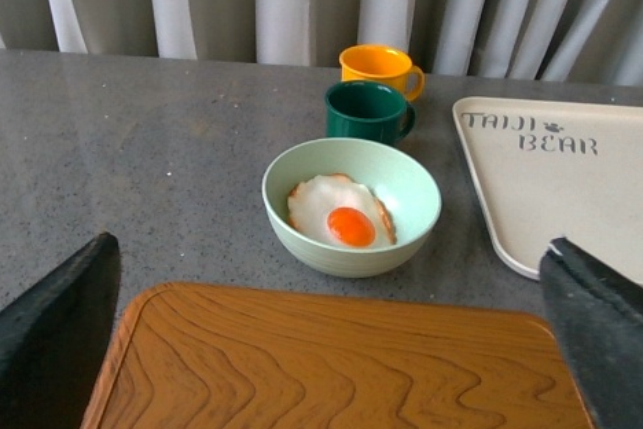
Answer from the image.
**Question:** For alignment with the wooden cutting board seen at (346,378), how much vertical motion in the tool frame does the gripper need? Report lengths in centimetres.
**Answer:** About 21.0 cm down.

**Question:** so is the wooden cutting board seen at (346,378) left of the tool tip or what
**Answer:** nope

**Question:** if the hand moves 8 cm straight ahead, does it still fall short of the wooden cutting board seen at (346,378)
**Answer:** yep

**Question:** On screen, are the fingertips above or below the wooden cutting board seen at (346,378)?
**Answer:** In the photo, the fingertips are above the wooden cutting board seen at (346,378).

